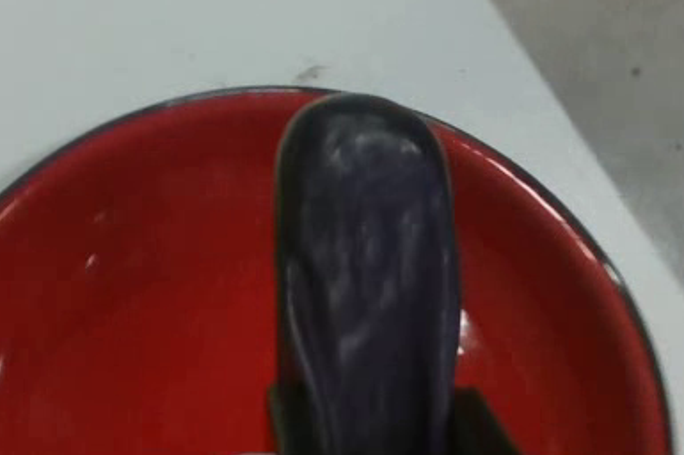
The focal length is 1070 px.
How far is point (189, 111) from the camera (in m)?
0.393
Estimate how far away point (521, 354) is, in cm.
36.3
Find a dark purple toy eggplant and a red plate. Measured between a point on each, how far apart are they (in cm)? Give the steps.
Dark purple toy eggplant: at (366, 233), depth ≈ 17.6 cm
Red plate: at (86, 351), depth ≈ 39.3 cm
Gap in the image plane ≈ 8.0 cm
Depth gap = 39.3 - 17.6 = 21.7 cm
Total distance = √(gap in the image plane² + depth gap²) = √(8.0² + 21.7²) = 23.1 cm
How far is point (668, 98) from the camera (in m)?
1.051
